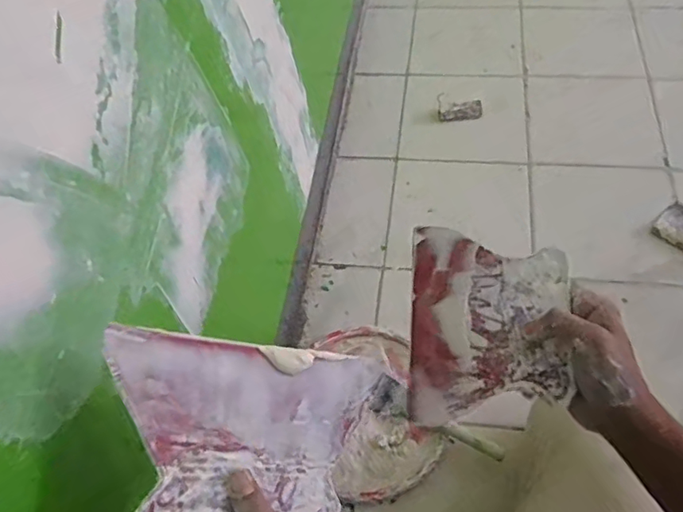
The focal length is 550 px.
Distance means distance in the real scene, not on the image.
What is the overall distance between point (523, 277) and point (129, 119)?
1.188 ft

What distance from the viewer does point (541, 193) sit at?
1153 millimetres

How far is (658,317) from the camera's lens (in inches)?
37.54

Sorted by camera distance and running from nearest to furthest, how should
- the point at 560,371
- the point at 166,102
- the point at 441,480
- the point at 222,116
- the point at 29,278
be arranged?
1. the point at 29,278
2. the point at 560,371
3. the point at 166,102
4. the point at 222,116
5. the point at 441,480

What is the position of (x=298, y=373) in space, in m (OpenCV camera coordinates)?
(-0.033, 0.092, 0.432)

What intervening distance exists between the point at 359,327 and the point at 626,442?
24.78 inches

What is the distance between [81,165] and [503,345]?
0.361m

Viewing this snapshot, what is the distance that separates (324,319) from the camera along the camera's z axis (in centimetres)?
105.5

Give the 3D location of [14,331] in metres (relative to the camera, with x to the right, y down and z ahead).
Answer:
(-0.212, 0.049, 0.365)

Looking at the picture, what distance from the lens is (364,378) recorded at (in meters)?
0.466

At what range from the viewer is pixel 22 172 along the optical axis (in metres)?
0.363

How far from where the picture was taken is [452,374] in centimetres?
43.9

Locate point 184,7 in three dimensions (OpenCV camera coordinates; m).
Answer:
(-0.158, -0.250, 0.558)

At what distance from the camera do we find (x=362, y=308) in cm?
105.6

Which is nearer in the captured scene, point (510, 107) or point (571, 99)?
point (510, 107)

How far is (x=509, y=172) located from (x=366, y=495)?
2.416 feet

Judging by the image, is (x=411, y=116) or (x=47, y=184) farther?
(x=411, y=116)

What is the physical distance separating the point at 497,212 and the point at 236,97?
25.82 inches

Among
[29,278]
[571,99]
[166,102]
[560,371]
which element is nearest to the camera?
[29,278]

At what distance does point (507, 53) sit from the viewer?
1465 mm

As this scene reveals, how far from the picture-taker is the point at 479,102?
1.284 meters

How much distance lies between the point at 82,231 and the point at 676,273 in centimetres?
101.9
